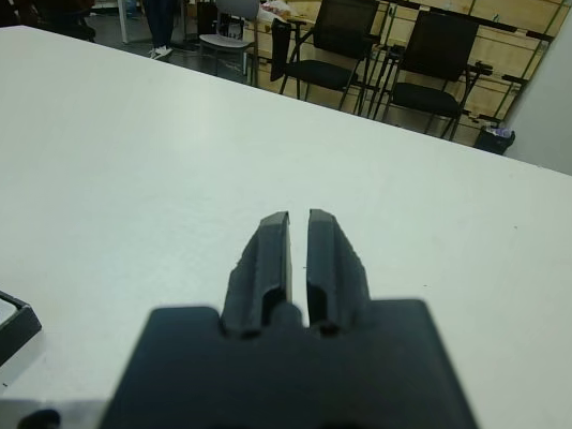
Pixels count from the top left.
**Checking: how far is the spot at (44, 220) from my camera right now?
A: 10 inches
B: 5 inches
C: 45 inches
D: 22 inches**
A: 10 inches

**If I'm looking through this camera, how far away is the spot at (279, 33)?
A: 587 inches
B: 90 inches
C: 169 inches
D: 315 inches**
B: 90 inches

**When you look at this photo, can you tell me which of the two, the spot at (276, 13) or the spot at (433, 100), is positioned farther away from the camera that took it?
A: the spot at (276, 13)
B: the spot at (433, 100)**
A: the spot at (276, 13)

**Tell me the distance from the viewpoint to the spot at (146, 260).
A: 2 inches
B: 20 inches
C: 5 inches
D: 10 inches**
D: 10 inches

